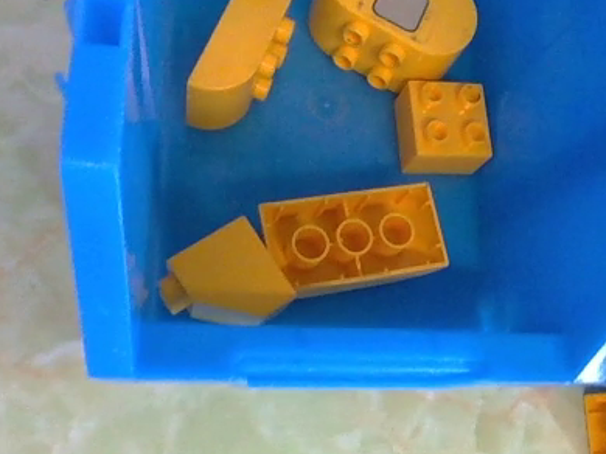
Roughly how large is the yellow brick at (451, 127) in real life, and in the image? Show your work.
Actual size ≈ 3.6 cm
Opposite edges: (397, 127), (488, 127)
Size in the image = 488 - 397 = 91 px
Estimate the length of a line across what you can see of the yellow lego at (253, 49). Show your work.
Actual size ≈ 2.5 cm
Opposite edges: (215, 30), (280, 63)
Size in the image = √((280 - 215)² + (63 - 30)²) = 73 px
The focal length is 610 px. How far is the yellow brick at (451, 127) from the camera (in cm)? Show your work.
Depth = focal length · actual size / size in the image = 610 · 3.6 / 91 = 24.1 cm
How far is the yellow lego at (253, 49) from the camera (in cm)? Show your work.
Depth = focal length · actual size / size in the image = 610 · 2.5 / 73 = 20.9 cm
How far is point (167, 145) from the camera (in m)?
0.229
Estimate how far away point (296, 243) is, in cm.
21.6
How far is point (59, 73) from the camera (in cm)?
23.0
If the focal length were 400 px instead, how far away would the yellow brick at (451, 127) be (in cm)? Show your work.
Depth = focal length · actual size / size in the image = 400 · 3.6 / 91 = 15.8 cm
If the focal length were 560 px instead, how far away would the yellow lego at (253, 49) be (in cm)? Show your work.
Depth = focal length · actual size / size in the image = 560 · 2.5 / 73 = 19.2 cm
